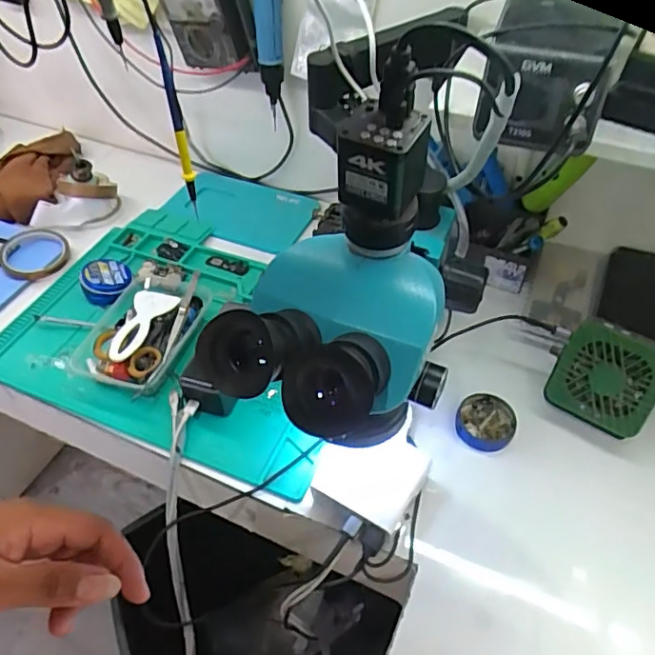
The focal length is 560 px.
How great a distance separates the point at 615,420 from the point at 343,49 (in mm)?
457

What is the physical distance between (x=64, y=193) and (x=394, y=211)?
25.57 inches

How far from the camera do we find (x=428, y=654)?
46.9 cm

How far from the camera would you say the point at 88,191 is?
818 mm

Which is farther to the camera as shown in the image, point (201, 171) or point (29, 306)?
point (201, 171)

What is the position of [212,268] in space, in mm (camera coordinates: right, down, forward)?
(-161, -82, 790)

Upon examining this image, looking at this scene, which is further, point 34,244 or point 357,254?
point 34,244

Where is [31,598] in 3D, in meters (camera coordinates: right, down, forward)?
(-0.160, 0.147, 0.303)

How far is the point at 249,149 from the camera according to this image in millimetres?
882

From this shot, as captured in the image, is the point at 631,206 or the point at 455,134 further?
the point at 631,206

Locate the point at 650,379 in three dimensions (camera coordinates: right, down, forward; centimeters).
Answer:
(30.9, 5.0, 54.3)

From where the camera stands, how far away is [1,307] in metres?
0.736

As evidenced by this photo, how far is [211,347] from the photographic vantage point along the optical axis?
0.327 metres

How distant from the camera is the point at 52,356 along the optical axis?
68.7cm

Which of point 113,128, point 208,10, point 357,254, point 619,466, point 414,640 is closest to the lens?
point 357,254

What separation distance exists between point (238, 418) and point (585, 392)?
14.49 inches

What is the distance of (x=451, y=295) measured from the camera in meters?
0.516

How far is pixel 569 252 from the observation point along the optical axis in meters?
0.743

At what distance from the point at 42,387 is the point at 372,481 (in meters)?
0.395

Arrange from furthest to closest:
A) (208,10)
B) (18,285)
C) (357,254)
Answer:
(18,285) → (208,10) → (357,254)

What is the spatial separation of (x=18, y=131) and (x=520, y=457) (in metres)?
1.033

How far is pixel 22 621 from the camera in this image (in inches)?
48.36

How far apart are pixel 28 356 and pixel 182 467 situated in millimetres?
255
